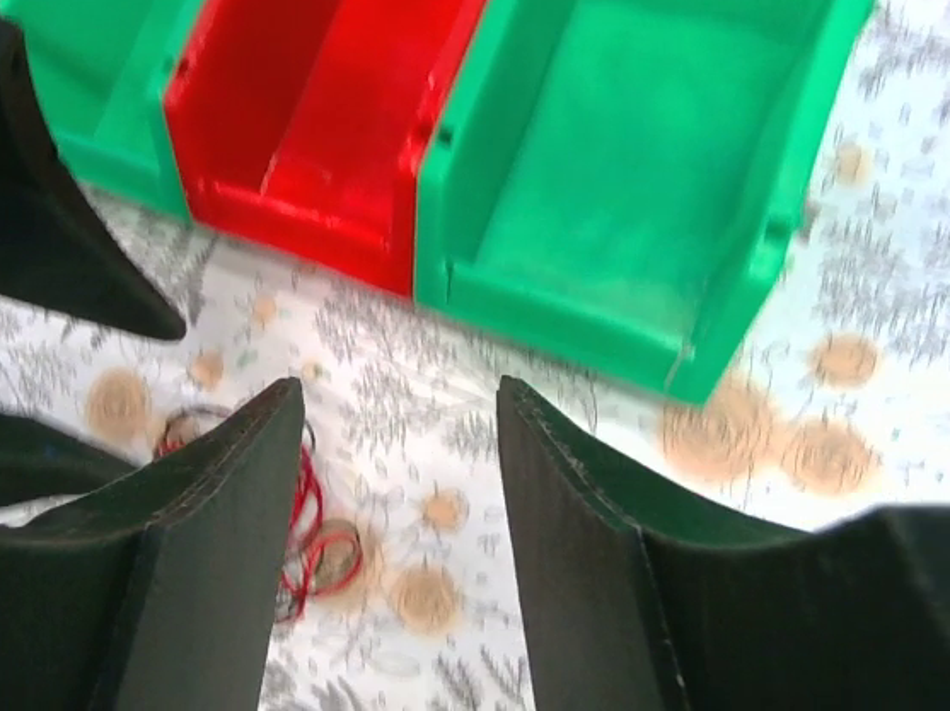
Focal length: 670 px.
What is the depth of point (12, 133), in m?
0.173
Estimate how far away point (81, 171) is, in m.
0.347
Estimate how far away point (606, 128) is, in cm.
30.2
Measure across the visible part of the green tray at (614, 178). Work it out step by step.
Actual size ≈ 11.9 cm
Opposite edges: (476, 35), (814, 154)
Size in pixels = sqrt((814 - 476)^2 + (154 - 35)^2) = 358 px
